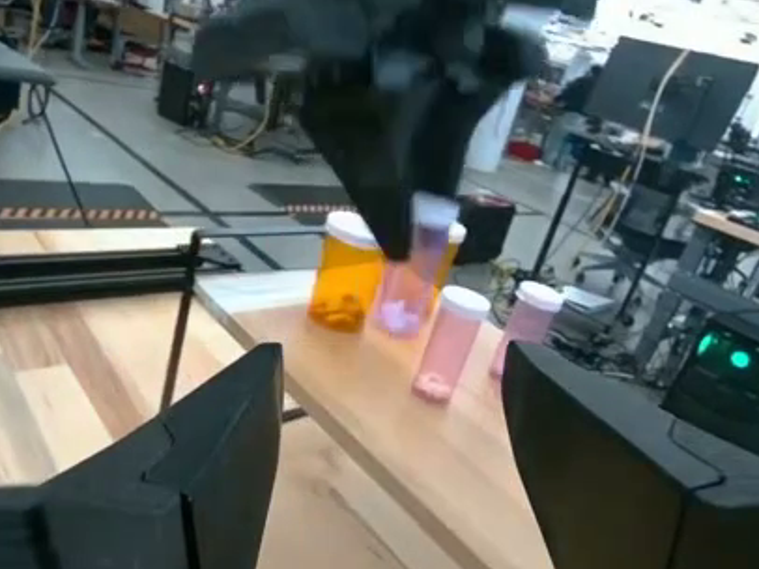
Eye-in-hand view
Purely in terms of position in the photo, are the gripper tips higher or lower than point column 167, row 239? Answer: lower
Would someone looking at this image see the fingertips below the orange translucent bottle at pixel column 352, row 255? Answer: yes
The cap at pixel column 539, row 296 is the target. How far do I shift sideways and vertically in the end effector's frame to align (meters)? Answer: 0.108 meters right; 0.088 meters down
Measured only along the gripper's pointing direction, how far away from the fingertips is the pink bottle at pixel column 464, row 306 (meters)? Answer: 0.192 meters
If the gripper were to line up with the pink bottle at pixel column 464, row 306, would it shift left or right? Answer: right
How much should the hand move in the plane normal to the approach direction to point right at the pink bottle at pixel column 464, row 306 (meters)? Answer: 0.055 meters right; 0.075 meters down
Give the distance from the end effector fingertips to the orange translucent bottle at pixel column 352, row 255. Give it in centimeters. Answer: 25.7 centimeters
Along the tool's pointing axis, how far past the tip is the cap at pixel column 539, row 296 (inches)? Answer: 9.2 inches
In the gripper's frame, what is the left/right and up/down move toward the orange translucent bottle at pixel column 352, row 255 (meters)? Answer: 0.002 meters left; 0.068 meters down
